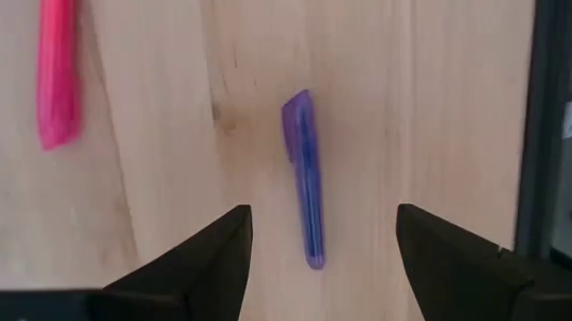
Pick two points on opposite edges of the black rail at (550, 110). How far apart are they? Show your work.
Physical size ~ 1.8 cm
Endpoints: (527, 108), (563, 112)
Size in the image = sqrt((563 - 527)**2 + (112 - 108)**2) = 36 px
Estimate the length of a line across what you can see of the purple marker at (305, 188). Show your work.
Physical size ~ 8.9 cm
Endpoints: (295, 94), (315, 268)
Size in the image = sqrt((315 - 295)**2 + (268 - 94)**2) = 175 px
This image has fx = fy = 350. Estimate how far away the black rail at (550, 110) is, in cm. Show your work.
Depth = focal length * physical size / size in the image = 350 * 1.8 / 36 = 17.5 cm
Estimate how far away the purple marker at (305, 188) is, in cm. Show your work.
Depth = focal length * physical size / size in the image = 350 * 8.9 / 175 = 17.8 cm
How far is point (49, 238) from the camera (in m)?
0.174
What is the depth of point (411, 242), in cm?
9.5
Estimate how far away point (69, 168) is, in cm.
16.5
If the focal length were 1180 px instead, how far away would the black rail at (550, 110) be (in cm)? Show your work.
Depth = focal length * physical size / size in the image = 1180 * 1.8 / 36 = 59.0 cm
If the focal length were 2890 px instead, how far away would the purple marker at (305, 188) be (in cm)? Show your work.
Depth = focal length * physical size / size in the image = 2890 * 8.9 / 175 = 147.0 cm
